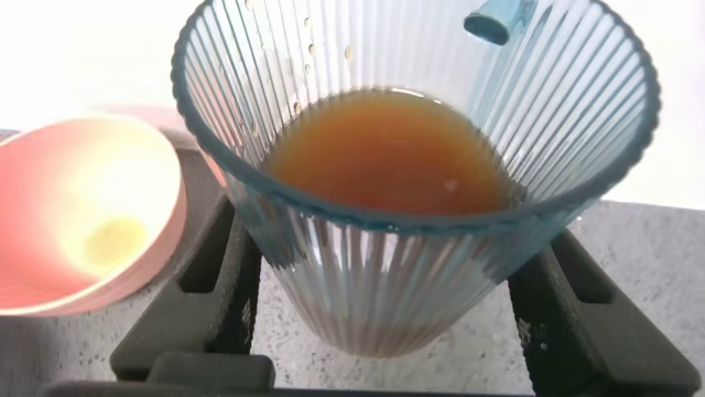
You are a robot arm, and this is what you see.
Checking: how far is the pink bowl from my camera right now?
about 291 mm
